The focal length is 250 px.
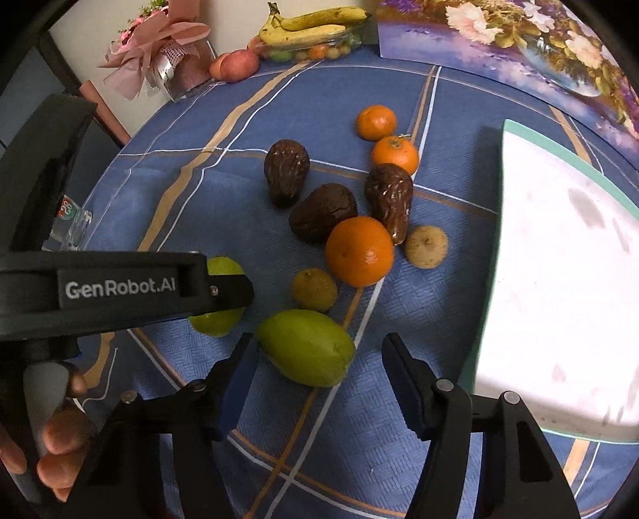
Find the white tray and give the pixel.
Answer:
[559, 260]

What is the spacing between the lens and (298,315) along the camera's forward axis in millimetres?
118

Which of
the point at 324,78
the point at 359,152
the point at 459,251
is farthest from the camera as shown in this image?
the point at 324,78

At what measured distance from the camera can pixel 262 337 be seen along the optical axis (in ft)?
0.397

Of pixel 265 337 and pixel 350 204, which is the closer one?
pixel 265 337

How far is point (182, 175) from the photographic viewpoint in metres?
0.236

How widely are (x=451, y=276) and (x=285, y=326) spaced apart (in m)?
0.101

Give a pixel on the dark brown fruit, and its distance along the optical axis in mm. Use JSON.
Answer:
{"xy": [322, 212], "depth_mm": 143}

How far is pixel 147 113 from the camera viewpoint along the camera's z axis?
0.424 meters

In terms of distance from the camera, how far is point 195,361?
148mm

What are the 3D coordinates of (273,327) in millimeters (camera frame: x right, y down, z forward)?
(-22, 27, 119)

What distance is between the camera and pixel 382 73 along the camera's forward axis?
23.7 centimetres

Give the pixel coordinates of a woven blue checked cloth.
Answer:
(399, 419)

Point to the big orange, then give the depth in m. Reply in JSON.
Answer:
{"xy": [360, 252], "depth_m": 0.122}

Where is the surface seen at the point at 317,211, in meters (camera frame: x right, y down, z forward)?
(0.000, -0.038, 0.144)

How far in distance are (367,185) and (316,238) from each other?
0.156 ft

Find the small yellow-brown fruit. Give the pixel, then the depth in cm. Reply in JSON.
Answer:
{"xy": [314, 290], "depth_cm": 13.0}

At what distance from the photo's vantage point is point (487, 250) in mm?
132

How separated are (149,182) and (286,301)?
27.4 centimetres

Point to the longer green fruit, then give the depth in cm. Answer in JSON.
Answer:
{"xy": [306, 347], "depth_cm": 10.8}

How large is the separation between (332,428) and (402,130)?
0.236 m

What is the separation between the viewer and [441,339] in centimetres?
12.1

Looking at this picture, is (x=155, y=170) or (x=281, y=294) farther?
(x=155, y=170)
